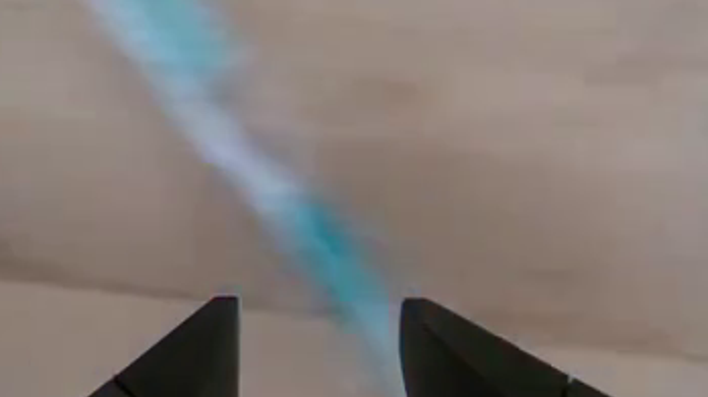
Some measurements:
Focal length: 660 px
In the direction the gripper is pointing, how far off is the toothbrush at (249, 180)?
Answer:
Estimated 0.07 meters.
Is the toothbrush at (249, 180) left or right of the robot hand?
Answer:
It's left for the toothbrush at (249, 180).
